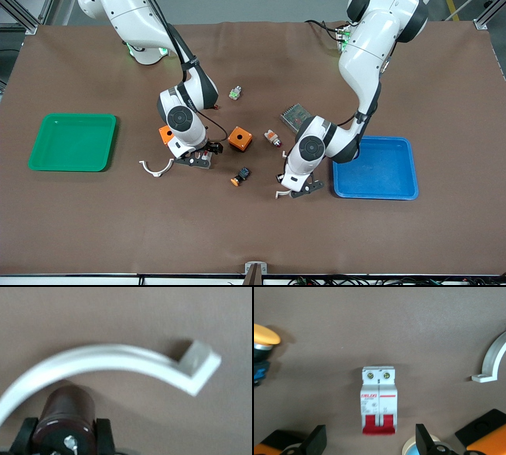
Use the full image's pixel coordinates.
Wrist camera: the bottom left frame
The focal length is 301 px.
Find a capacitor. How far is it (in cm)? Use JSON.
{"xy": [64, 433], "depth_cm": 13.3}
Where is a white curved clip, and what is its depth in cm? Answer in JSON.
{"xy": [90, 367], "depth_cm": 16.4}
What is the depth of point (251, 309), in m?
0.183
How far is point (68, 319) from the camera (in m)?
0.176
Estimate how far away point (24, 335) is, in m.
0.176
